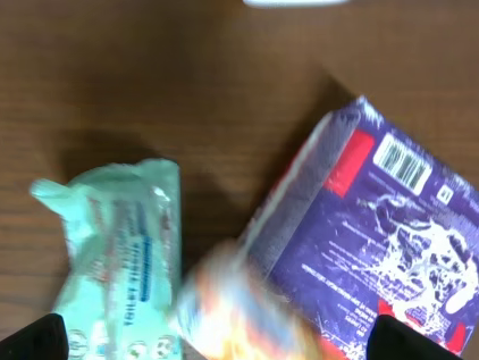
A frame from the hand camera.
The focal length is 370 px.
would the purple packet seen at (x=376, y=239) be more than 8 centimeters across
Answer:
yes
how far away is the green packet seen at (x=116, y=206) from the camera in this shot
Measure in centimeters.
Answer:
Maybe 17.2 centimeters.
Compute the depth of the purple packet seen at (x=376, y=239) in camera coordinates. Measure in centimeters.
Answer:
Estimated at 18.2 centimeters.
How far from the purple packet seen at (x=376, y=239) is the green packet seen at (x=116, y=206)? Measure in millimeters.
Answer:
The distance is about 127 millimeters.
